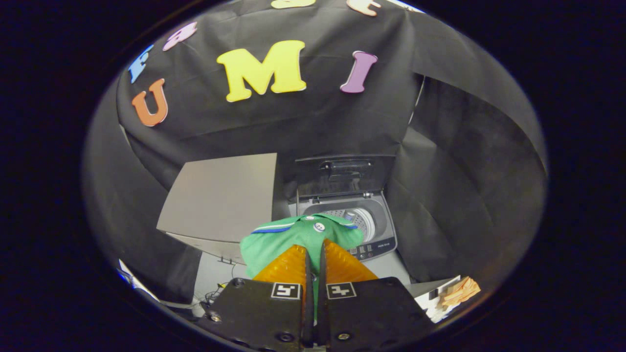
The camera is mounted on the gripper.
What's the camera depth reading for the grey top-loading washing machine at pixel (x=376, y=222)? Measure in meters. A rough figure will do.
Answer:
about 0.61 meters
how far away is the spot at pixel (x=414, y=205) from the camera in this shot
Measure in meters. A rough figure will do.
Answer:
about 0.85 meters
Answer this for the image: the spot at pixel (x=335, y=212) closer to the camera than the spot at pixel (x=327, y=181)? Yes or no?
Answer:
no
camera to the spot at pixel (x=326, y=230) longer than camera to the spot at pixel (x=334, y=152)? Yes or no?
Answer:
no
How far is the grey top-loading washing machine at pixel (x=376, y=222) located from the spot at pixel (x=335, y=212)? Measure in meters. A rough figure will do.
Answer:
about 0.19 meters
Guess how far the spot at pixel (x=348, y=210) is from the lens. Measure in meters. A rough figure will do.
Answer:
about 0.67 meters
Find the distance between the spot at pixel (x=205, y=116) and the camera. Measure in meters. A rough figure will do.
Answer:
about 0.56 meters
